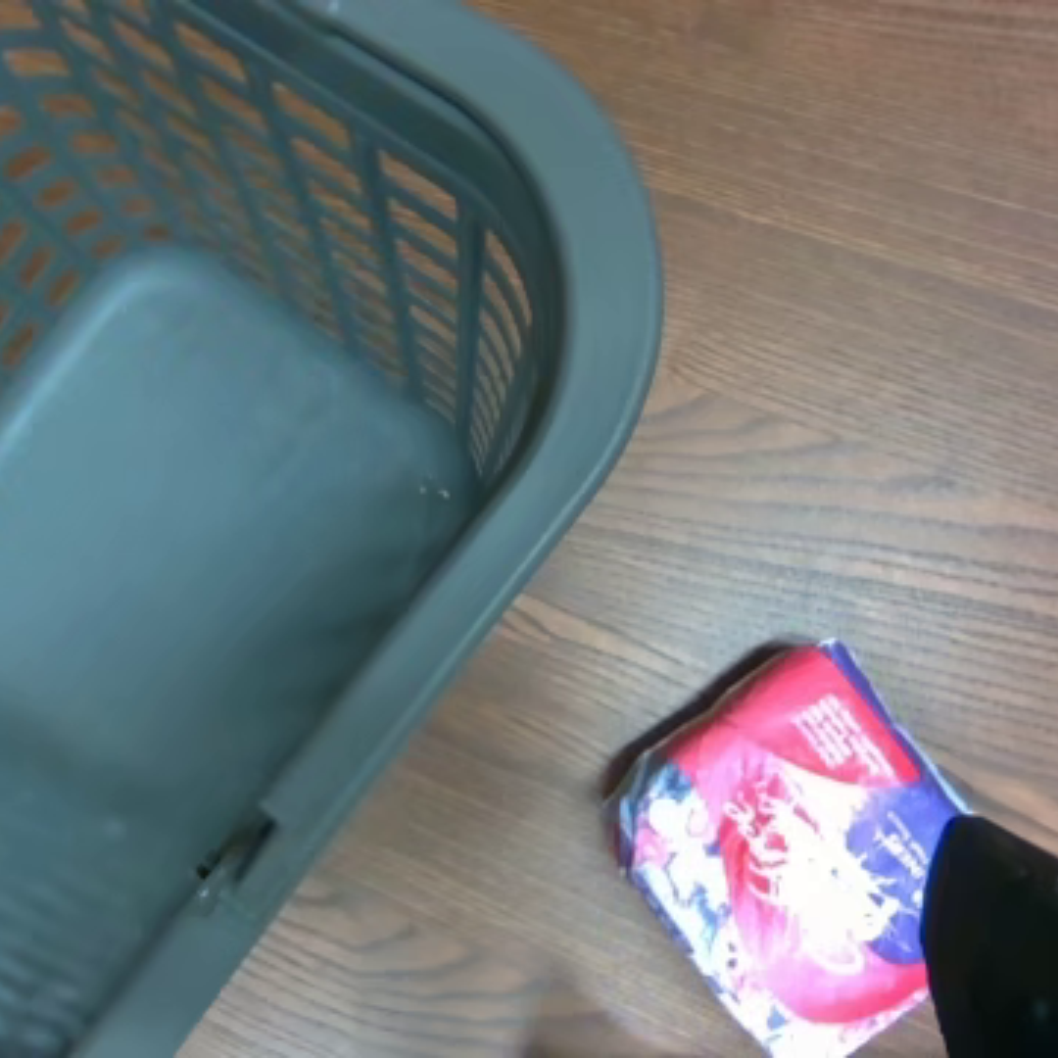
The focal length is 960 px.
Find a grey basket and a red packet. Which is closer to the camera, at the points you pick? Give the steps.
Grey basket: pixel (66, 333), depth ~ 47.1 cm
Red packet: pixel (783, 806), depth ~ 37.8 cm
Compare the depths: 37.8 < 47.1
Closer: red packet
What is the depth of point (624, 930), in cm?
43.5
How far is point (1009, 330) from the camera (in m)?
0.445
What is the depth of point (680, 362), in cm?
46.5
